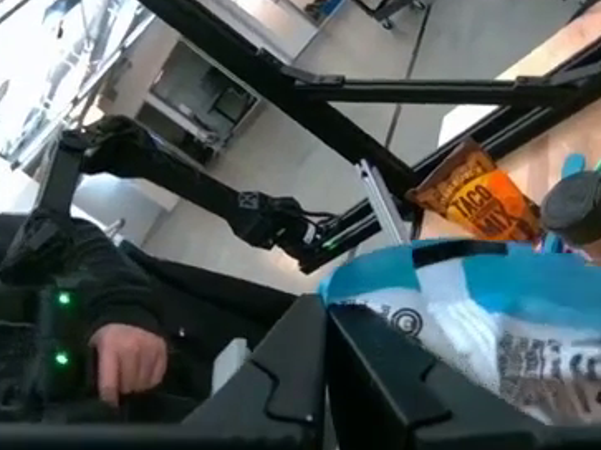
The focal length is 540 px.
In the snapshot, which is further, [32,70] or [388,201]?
[32,70]

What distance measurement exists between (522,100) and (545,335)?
0.528 metres

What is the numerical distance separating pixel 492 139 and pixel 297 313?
0.608 metres

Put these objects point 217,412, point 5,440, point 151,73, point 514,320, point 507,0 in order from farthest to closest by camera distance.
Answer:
point 151,73, point 507,0, point 514,320, point 217,412, point 5,440

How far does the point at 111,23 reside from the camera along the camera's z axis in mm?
5075

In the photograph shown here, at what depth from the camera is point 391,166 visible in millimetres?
707

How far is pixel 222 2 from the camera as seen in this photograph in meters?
5.258

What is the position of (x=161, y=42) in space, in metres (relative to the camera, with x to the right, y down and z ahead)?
(-1.420, -1.860, 5.344)

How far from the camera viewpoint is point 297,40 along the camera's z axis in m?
5.385

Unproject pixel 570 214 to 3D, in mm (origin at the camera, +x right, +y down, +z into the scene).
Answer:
(164, -7, 336)

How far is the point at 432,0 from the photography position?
14.405 ft

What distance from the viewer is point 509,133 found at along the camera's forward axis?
0.625 meters

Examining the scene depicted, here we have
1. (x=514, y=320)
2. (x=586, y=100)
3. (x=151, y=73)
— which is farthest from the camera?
(x=151, y=73)

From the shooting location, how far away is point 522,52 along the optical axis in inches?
103.87

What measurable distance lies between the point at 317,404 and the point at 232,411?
1.0 centimetres

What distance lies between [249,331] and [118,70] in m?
4.775

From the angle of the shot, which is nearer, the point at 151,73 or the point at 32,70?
the point at 32,70

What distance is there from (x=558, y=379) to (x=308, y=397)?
0.068 m

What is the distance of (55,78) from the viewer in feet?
16.263

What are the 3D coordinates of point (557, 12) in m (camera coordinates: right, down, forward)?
(1.207, -1.006, 2.584)

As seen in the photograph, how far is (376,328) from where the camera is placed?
0.286ft

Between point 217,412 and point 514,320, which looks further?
point 514,320

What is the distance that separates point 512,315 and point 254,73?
58.1 centimetres
